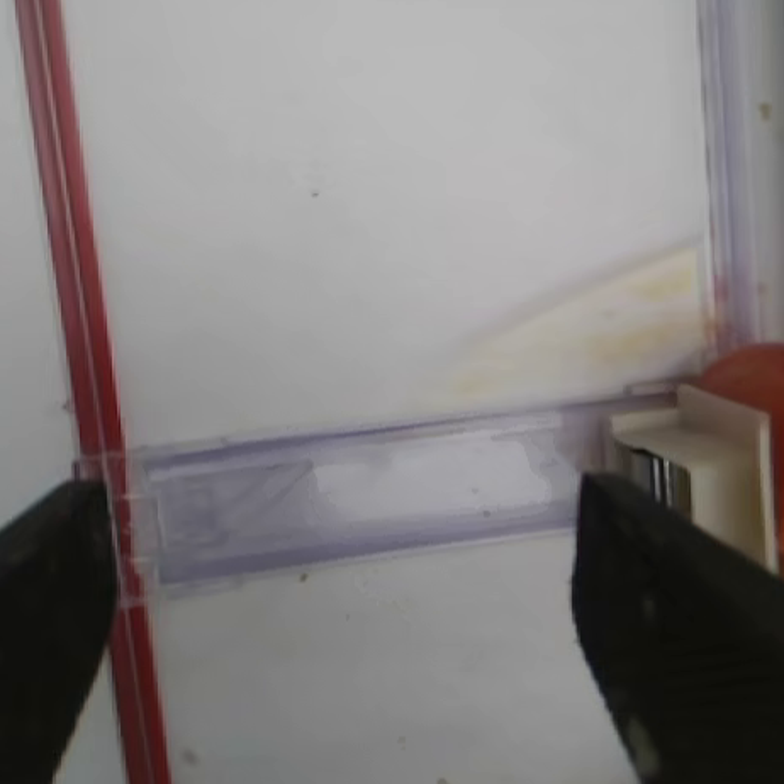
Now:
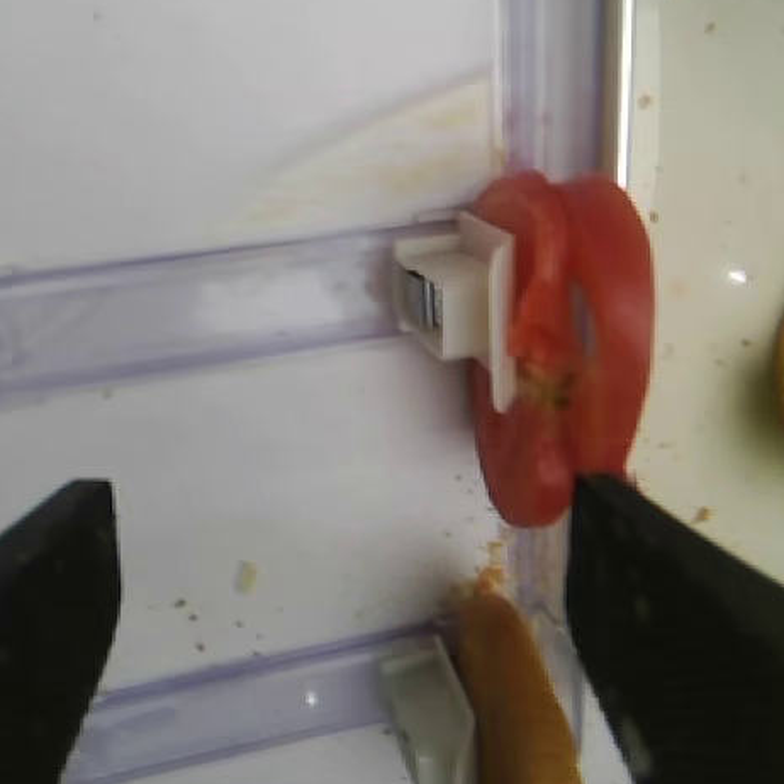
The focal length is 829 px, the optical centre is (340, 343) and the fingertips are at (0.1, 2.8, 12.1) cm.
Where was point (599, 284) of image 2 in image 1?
out of view
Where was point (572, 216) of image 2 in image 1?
out of view
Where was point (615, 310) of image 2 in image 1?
out of view
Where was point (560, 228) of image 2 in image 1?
out of view
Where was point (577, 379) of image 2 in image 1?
out of view
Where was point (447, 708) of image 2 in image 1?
out of view
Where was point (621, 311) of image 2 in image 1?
out of view
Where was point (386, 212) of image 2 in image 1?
[594, 385]
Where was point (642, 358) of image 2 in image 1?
out of view
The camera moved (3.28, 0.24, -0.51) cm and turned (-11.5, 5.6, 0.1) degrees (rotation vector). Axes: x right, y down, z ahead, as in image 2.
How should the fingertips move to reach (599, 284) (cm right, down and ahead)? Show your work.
Match in image 1: out of view, so can't triangulate
Estimated depth ≈ 17.6 cm
Right of the camera = (x − centre x) × depth ÷ focal length = (599 − 340) × 17.6 ÷ 829 = 5.5 cm
Down from the camera = (y − centre y) × depth ÷ focal length = (284 − 343) × 17.6 ÷ 829 = -1.3 cm
From the fingertips = (right, down, depth) − fingertips = (5.5, -1.3, 17.6) − (0.1, 2.8, 12.1) = (5.4, -4.1, 5.5) cm
Between the fingers? no
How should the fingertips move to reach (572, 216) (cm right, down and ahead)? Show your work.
Match in image 1: out of view, so can't triangulate
Estimated depth ≈ 18.1 cm
Right of the camera = (x − centre x) × depth ÷ focal length = (572 − 340) × 18.1 ÷ 829 = 5.1 cm
Down from the camera = (y − centre y) × depth ÷ focal length = (216 − 343) × 18.1 ÷ 829 = -2.8 cm
From the fingertips = (right, down, depth) − fingertips = (5.1, -2.8, 18.1) − (0.1, 2.8, 12.1) = (5.0, -5.6, 6.0) cm
Between the fingers? no
